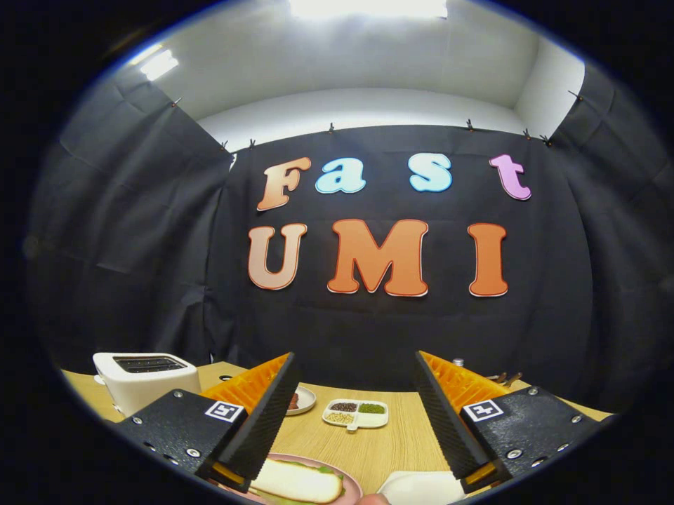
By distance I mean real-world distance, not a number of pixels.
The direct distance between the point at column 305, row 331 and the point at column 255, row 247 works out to 50.7 cm.
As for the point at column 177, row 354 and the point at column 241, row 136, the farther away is the point at column 241, row 136.
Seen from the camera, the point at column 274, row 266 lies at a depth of 99.9 cm.
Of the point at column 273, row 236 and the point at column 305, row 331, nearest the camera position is the point at column 305, row 331.
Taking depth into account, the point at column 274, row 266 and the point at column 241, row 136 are 131.5 cm apart.
